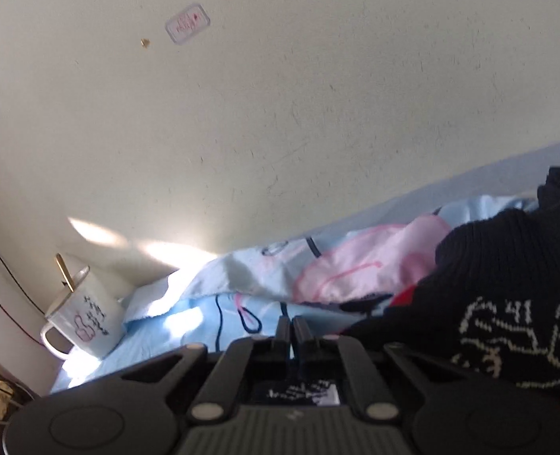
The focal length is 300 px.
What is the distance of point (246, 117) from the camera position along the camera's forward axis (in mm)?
225

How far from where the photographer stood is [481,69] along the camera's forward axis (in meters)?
0.171

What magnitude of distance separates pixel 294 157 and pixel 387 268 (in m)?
0.123

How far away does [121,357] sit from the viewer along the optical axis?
0.251m

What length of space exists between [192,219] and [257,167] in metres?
0.087

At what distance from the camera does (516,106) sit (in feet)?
0.587

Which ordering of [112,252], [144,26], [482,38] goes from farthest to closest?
[112,252]
[144,26]
[482,38]

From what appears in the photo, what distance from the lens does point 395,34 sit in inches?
6.80

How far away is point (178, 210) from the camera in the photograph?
0.281m

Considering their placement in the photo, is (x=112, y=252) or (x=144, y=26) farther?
(x=112, y=252)

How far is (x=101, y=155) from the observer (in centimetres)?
25.4

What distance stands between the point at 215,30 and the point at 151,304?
26.2 cm

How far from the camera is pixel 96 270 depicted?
1.111 ft

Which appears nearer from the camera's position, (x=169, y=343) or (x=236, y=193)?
(x=169, y=343)

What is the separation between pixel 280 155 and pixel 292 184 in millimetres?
29

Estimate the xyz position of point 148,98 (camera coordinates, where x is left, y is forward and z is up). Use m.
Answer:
(0.113, 0.221, 0.113)

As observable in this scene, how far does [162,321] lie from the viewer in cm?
26.0

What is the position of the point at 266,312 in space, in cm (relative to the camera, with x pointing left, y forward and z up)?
(0.9, 17.9, -5.3)

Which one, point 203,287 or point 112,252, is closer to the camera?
point 203,287

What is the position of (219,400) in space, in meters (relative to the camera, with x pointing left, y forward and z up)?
(0.015, 0.061, -0.041)

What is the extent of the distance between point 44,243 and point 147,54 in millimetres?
313

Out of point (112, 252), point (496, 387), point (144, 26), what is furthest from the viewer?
point (112, 252)

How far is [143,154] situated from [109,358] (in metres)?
0.219
